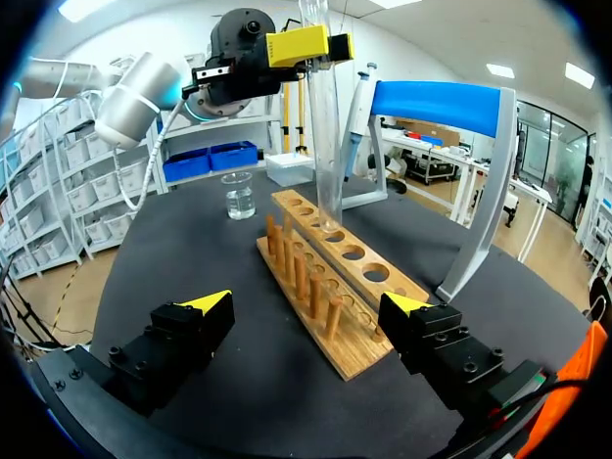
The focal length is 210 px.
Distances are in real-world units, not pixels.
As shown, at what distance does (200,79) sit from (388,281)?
22.5 cm

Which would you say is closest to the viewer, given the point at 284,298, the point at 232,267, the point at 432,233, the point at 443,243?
the point at 284,298

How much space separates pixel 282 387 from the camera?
0.145 metres

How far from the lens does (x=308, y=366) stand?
0.537 feet

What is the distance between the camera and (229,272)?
276mm

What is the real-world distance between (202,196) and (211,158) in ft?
3.841

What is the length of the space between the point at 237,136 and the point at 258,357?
2295 mm

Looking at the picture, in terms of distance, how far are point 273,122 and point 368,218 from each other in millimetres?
2074

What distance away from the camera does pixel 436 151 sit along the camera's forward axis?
4.721 ft

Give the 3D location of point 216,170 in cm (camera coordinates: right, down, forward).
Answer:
(-75.0, -48.8, 157.4)

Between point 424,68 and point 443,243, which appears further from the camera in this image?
point 424,68

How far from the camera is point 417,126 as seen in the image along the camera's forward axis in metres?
2.541

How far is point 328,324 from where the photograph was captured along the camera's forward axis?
16.1cm

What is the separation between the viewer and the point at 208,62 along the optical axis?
0.140 metres

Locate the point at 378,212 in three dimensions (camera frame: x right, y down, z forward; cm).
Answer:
(15.3, -3.5, 41.9)

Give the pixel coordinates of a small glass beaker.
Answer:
(238, 196)

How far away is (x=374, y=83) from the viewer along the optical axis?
0.912 ft

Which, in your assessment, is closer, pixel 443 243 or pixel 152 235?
pixel 443 243
